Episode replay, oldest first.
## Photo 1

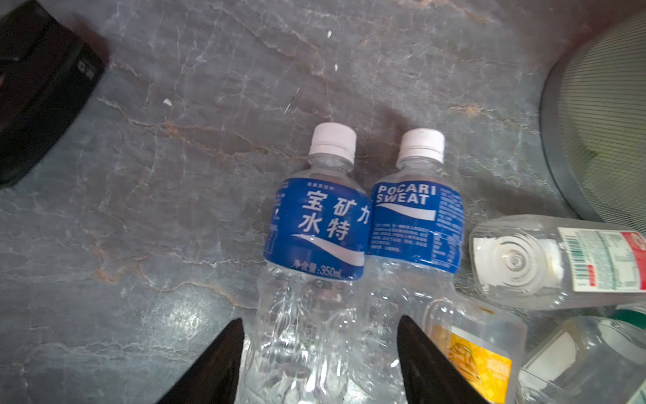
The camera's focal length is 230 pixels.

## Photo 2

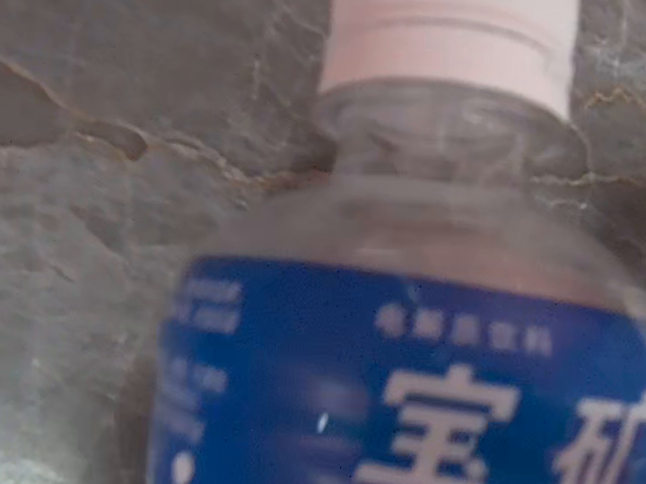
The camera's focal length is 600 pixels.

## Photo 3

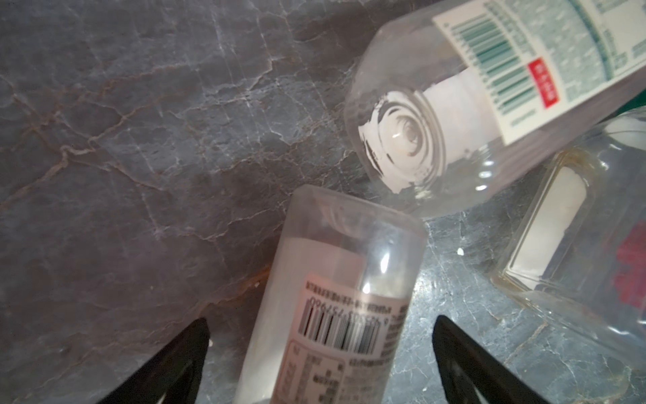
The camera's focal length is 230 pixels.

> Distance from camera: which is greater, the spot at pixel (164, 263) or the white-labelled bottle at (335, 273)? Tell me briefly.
The spot at pixel (164, 263), I'd say.
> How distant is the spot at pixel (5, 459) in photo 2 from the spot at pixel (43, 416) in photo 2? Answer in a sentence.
That's roughly 0.9 cm.
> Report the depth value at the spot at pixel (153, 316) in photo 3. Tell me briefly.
11.6 cm, roughly.
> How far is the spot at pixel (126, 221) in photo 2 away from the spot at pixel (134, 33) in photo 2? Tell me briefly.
Around 2.9 cm, point to point.
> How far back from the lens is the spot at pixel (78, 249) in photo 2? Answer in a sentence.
It's 10.5 cm away.
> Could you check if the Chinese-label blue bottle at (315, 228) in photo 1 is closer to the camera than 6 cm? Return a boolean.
False
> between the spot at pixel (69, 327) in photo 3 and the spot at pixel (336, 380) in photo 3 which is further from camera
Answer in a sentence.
I think the spot at pixel (69, 327) in photo 3.
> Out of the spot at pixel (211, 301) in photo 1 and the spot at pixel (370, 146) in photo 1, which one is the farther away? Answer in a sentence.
The spot at pixel (370, 146) in photo 1, it's more distant.
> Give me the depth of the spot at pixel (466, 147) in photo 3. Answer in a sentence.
The spot at pixel (466, 147) in photo 3 sits about 6.2 cm away.
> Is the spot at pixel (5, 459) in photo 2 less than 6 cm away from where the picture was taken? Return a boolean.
False
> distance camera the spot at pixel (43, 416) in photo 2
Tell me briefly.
Close to 10.2 cm.
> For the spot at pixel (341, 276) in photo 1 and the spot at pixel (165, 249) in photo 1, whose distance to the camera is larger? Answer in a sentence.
It would be the spot at pixel (165, 249) in photo 1.
